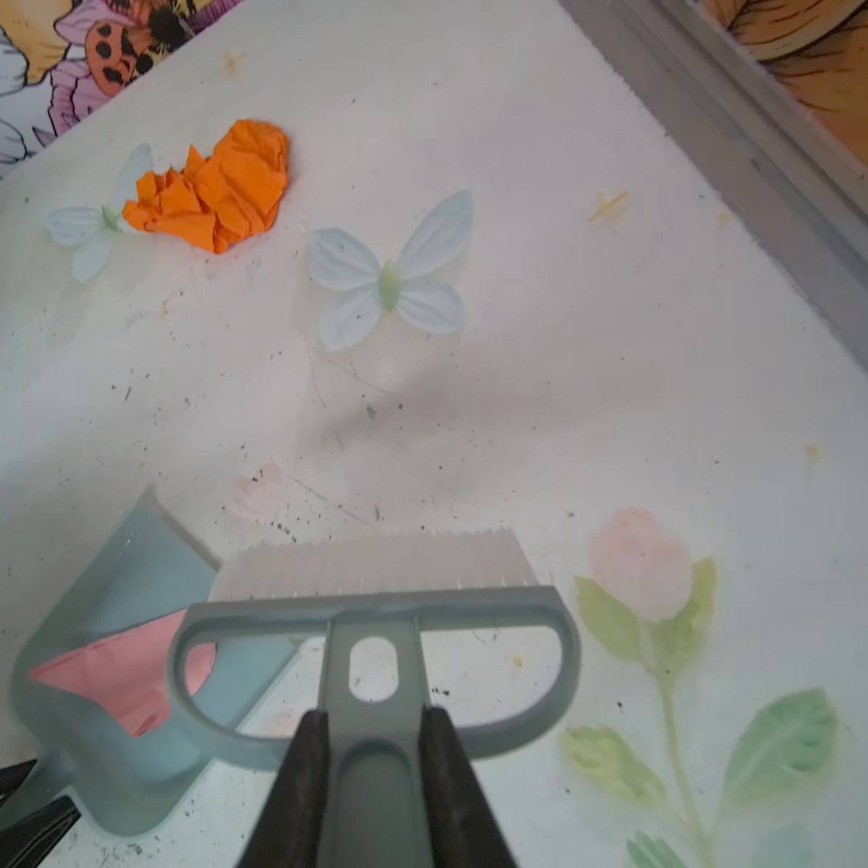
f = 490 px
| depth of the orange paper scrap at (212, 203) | 32.8 cm. |
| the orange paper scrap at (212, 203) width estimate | 10.5 cm. |
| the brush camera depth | 7.9 cm. |
